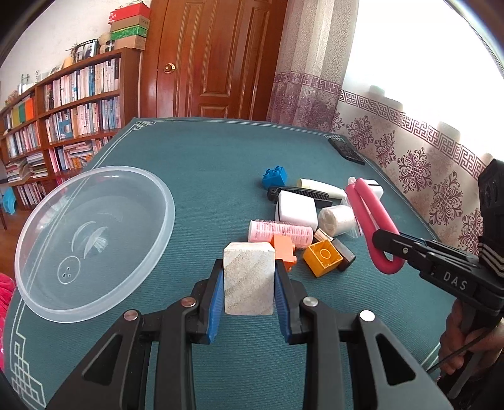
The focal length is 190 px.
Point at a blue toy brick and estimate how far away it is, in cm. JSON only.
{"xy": [275, 177], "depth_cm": 28.0}
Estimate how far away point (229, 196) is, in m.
0.273
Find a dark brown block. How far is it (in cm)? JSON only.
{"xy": [345, 259], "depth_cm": 19.5}
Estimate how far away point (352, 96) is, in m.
0.543
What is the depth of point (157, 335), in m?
0.064
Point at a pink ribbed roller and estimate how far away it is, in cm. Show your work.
Position in the image: (280, 230)
Edge pixels: (248, 229), (312, 239)
Size in the image = sqrt((312 - 248)^2 + (239 - 229)^2) = 65 px
True size: about 7.0 cm
Depth = focal length * true size / size in the image = 190 * 7.0 / 65 = 20.5 cm
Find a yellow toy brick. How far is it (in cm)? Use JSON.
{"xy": [323, 257], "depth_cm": 18.9}
